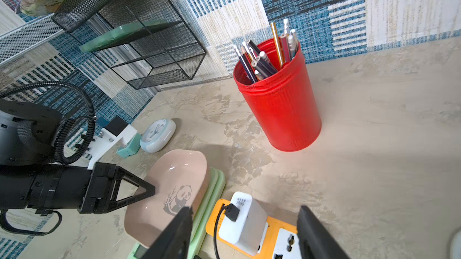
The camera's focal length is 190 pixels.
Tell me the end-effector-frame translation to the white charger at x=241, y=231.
The three-part move needed to put the fingertips on the white charger at x=241, y=231 is 0.5 cm to the left, 11.2 cm down and 6.6 cm forward.

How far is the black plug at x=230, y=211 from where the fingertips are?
The distance separating the black plug at x=230, y=211 from the fingertips is 12.5 cm.

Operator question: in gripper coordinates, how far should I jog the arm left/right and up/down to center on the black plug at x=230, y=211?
The in-plane displacement from the gripper axis to the black plug at x=230, y=211 amounts to 1.8 cm to the left and 9.6 cm down.

